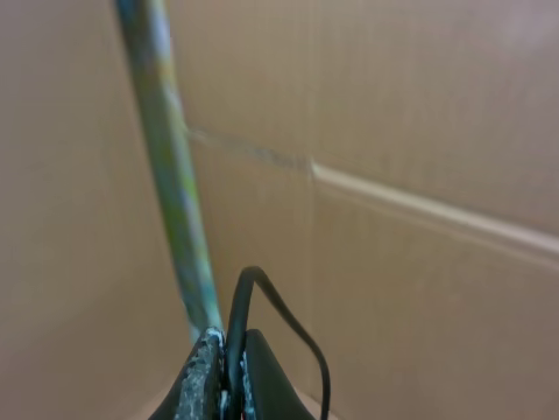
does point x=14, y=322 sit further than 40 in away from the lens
No.

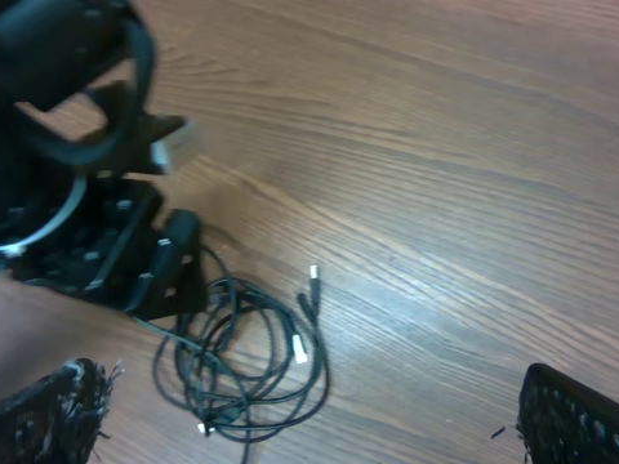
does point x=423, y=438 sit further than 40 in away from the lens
No.

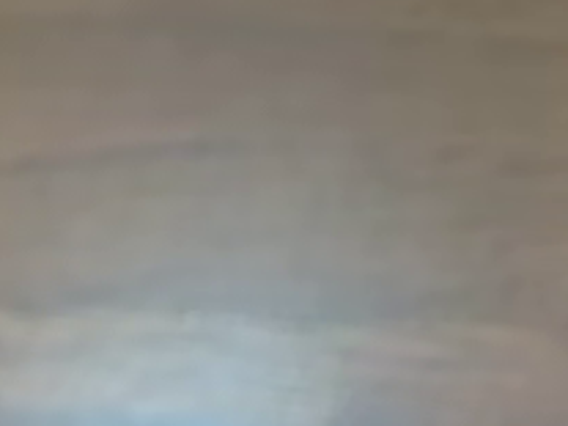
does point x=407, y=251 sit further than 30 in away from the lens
No.

